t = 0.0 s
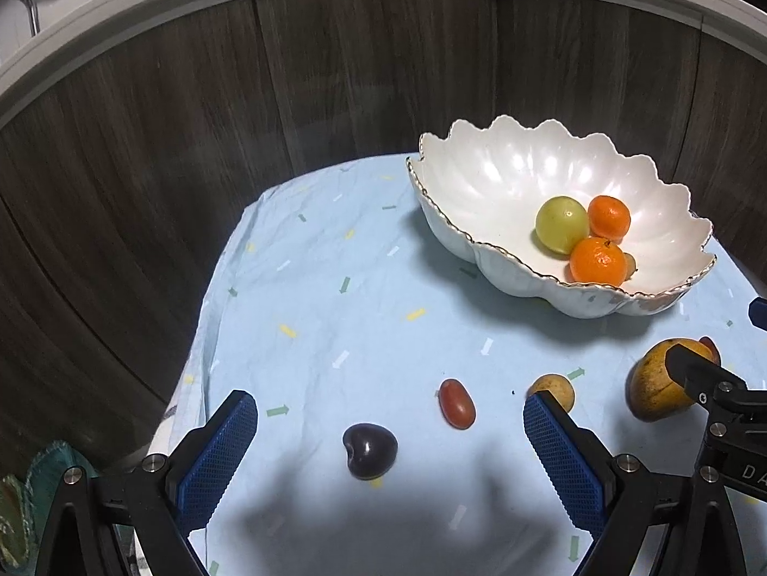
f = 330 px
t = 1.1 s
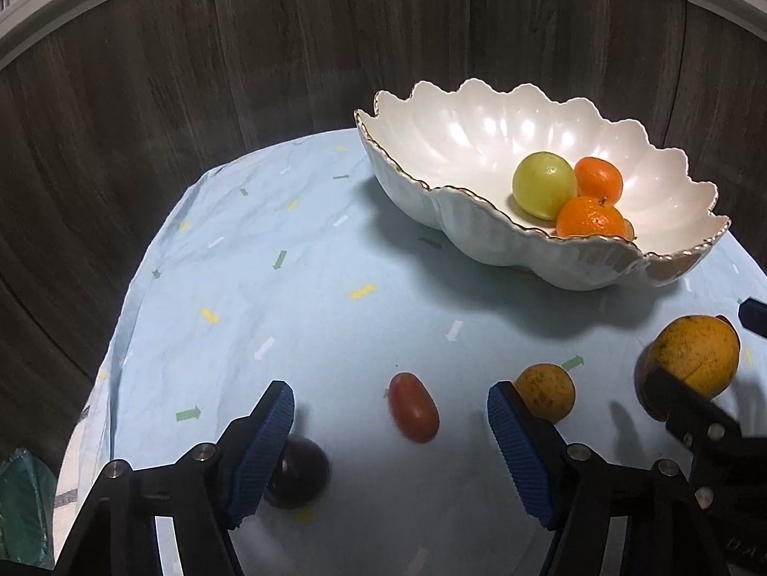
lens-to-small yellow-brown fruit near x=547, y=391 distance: 12 centimeters.
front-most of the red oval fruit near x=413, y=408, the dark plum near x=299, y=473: The dark plum.
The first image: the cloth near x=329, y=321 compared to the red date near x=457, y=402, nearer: The red date.
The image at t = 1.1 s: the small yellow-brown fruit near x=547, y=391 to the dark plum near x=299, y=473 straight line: 10 centimeters.
